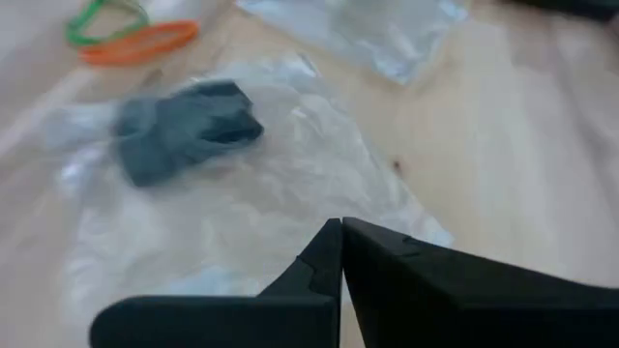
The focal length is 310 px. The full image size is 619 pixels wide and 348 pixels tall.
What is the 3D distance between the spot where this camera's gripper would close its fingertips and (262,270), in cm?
5.4

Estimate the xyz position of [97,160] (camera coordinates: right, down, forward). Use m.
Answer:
(-0.114, -0.008, 0.166)

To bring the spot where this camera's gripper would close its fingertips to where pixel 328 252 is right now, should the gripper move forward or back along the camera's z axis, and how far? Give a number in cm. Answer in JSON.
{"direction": "back", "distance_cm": 3.2}

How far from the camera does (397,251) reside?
6.7cm

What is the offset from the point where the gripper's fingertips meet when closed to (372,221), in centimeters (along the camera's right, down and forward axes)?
(2.2, 0.6, 5.7)

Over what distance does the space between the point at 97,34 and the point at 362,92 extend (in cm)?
19.6

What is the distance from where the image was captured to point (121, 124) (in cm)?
17.7

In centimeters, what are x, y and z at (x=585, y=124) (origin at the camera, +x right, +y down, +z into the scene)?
(21.1, -3.9, 23.8)

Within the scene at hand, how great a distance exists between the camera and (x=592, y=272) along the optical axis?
16.5 centimetres

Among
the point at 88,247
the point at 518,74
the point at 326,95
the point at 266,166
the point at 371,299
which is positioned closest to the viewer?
the point at 371,299

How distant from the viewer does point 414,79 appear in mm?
241

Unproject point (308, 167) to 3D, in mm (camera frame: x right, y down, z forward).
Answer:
(-2, -4, 181)

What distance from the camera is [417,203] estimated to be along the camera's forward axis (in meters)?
0.176

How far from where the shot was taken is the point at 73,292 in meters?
0.129

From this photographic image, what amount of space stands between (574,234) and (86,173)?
0.271m

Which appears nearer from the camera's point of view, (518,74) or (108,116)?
(108,116)

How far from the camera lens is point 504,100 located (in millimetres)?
242

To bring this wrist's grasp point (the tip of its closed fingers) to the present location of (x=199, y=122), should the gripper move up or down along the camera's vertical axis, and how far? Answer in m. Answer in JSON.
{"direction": "up", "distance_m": 0.047}

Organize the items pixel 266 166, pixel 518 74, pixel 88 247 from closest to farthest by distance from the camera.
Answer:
pixel 88 247 < pixel 266 166 < pixel 518 74

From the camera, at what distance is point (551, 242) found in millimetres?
173

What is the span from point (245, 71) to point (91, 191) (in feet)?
0.404

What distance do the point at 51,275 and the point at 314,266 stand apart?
0.129 meters

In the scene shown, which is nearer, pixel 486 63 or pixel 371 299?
pixel 371 299

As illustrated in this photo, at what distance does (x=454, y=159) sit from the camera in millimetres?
199

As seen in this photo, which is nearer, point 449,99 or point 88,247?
point 88,247

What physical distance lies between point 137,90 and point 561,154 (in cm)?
28.8
